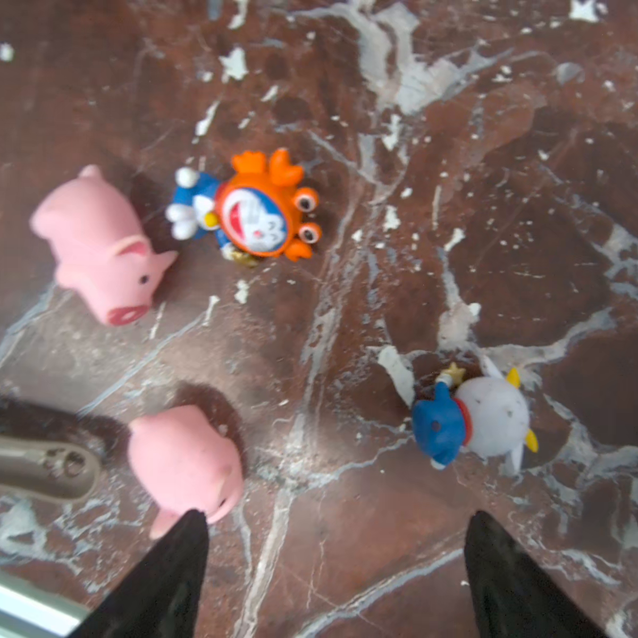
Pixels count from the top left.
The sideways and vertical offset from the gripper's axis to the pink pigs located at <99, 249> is 7.3 cm left and 5.5 cm up.
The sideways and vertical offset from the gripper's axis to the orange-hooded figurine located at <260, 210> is 2.2 cm left and 6.5 cm up.
